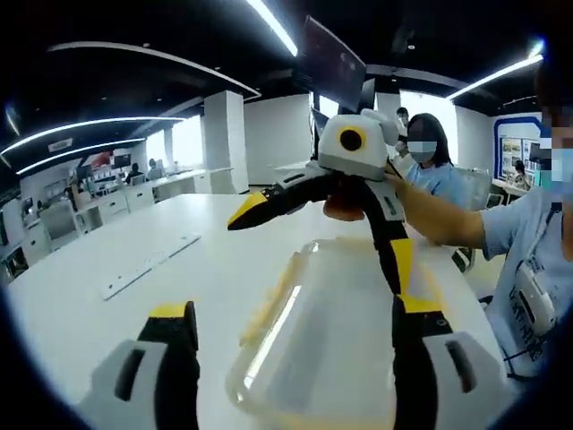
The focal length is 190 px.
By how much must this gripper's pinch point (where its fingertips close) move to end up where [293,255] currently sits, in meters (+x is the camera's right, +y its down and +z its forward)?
(0.005, 0.024, 0.217)

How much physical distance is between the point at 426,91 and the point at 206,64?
4.771m

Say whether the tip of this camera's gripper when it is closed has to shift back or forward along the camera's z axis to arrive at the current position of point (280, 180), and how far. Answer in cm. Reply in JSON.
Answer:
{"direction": "forward", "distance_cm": 7.6}

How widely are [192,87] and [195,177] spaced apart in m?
2.257

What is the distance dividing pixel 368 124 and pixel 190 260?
369 millimetres

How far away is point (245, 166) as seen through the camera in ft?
14.368

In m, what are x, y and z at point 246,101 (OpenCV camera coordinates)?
(-1.227, -3.089, 4.394)

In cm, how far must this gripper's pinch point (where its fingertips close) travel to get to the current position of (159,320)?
8.6

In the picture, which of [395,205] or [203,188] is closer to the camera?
[395,205]

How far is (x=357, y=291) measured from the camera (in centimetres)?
23.9

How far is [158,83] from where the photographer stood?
2.298 metres

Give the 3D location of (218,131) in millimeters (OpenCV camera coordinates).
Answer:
(-1642, -1890, 3751)

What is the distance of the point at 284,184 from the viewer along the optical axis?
194 mm

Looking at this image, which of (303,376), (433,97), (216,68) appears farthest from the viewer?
(433,97)

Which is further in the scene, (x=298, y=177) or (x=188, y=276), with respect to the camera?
(x=188, y=276)

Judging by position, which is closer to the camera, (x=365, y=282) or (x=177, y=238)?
(x=365, y=282)

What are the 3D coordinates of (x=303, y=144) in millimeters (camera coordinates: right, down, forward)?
(298, -1700, 4356)

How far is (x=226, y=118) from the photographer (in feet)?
11.846

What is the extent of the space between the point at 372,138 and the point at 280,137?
15.388ft

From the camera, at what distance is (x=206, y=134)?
3870mm

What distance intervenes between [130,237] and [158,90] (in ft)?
13.425

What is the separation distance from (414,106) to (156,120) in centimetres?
694.8

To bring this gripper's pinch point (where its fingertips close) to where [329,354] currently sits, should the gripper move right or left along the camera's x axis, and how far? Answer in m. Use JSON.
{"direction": "right", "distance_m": 0.040}

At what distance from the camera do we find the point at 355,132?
16.5 cm

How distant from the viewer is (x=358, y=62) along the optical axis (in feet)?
2.602

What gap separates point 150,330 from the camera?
0.056m

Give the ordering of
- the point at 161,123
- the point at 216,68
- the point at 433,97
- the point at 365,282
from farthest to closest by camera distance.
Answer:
the point at 161,123, the point at 433,97, the point at 216,68, the point at 365,282
